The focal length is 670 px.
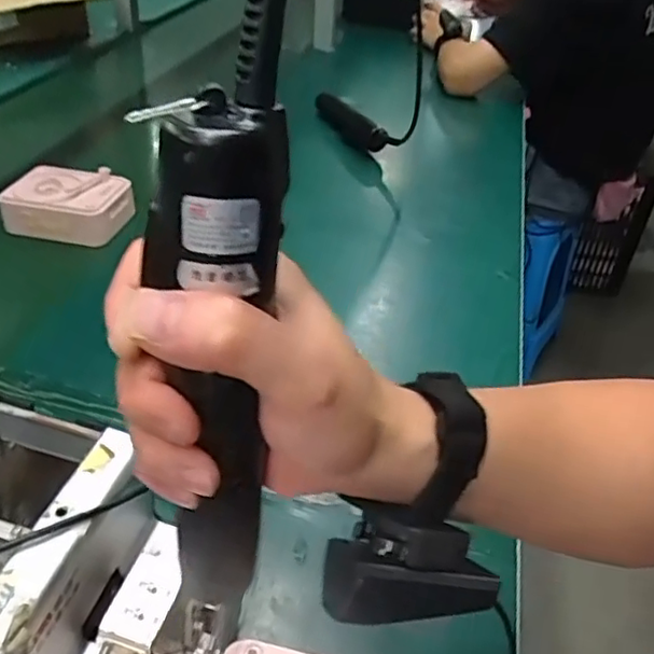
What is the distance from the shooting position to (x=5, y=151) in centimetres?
119.0

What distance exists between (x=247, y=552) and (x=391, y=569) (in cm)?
6.4

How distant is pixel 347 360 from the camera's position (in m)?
0.23

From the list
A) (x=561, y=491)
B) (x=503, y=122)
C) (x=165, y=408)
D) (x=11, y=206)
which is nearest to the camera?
(x=165, y=408)

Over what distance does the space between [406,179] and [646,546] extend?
766 mm

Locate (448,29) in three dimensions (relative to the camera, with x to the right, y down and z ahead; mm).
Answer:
(250, -611, 1382)

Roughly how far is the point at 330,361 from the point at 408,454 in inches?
2.36

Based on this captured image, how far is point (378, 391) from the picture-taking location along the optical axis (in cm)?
24.5

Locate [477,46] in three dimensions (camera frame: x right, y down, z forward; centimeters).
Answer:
(26.6, -49.3, 118.4)

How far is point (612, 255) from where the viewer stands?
203.1 centimetres

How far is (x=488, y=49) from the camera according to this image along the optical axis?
119.0 centimetres

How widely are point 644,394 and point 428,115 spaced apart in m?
0.88

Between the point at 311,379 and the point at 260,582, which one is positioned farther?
the point at 260,582

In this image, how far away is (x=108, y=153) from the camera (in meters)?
1.33

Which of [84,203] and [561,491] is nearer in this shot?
[561,491]

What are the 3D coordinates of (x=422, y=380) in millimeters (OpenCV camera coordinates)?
(39, 22, 273)

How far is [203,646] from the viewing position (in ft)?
1.08

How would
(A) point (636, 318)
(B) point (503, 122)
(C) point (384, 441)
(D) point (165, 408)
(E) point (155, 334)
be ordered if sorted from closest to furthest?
(E) point (155, 334) < (D) point (165, 408) < (C) point (384, 441) < (B) point (503, 122) < (A) point (636, 318)

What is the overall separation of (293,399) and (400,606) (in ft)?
0.38

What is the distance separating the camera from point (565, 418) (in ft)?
1.06

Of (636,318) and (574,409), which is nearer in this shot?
(574,409)

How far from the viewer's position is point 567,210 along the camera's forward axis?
1.50m

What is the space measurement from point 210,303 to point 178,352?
17 millimetres
